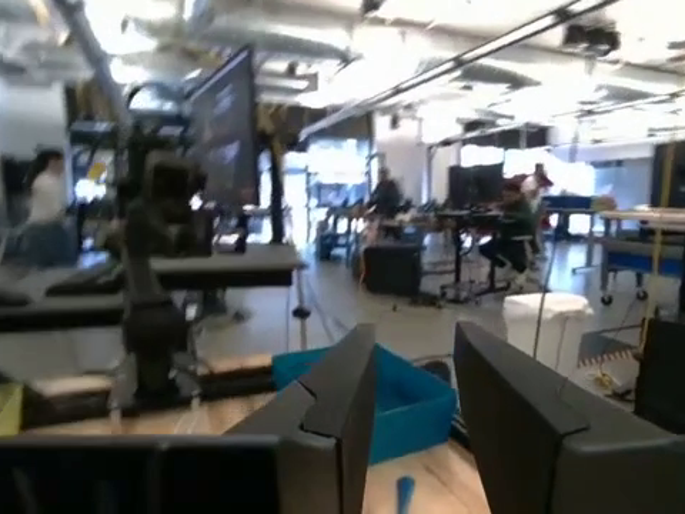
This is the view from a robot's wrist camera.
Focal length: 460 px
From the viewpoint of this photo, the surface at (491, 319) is 4.11 metres away.
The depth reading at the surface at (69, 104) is 5.08 metres.
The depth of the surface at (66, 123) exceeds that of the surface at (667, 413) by 3.05 metres.
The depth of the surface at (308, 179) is 5.69 metres.
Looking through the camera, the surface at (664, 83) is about 4.69 metres away.
